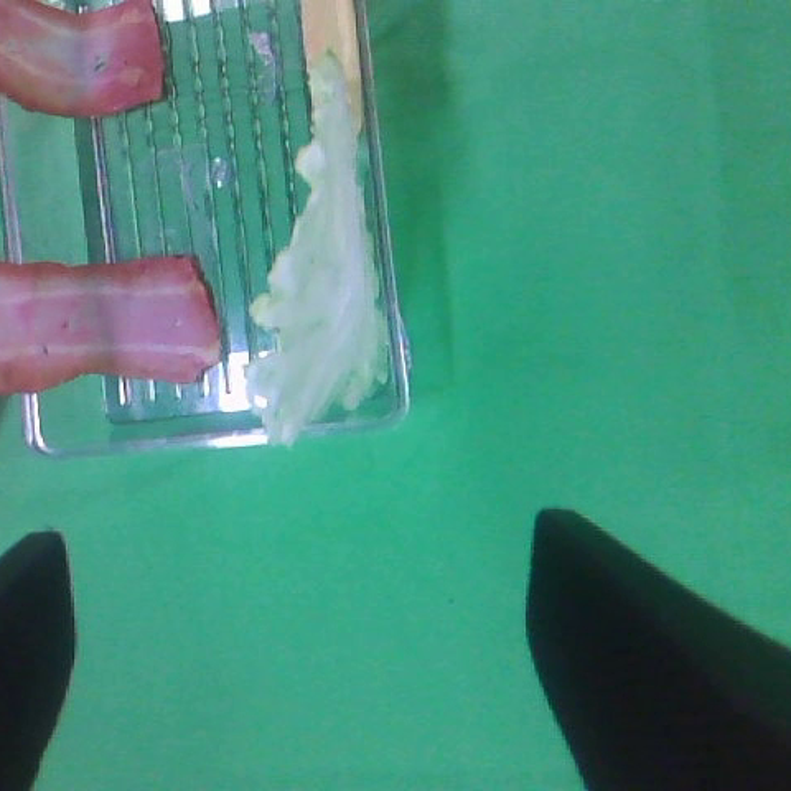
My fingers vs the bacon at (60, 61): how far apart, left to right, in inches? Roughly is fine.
It comes to 3 in to the left.
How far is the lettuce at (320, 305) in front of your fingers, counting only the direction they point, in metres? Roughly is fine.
About 0.11 m along the axis.
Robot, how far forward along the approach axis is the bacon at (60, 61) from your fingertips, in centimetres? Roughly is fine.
Roughly 24 cm.
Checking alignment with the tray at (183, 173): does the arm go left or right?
Left!
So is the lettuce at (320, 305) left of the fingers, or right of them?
The lettuce at (320, 305)? right.
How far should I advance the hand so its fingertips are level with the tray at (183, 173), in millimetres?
It's 233 mm.
